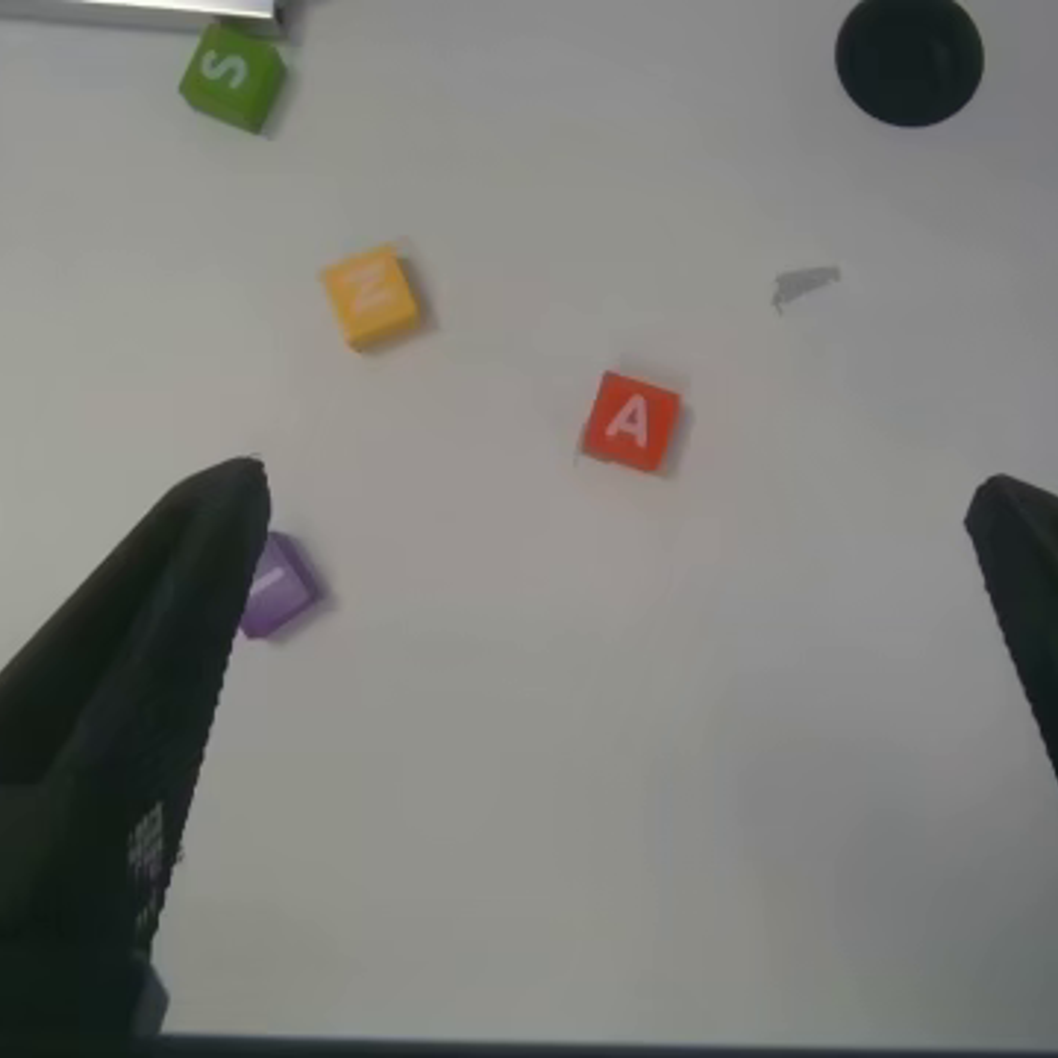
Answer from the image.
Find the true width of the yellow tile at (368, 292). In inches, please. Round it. 1 in
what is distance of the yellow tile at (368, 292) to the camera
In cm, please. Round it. 35 cm
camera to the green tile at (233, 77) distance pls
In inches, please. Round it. 14 in
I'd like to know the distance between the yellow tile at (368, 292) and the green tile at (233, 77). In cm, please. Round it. 10 cm
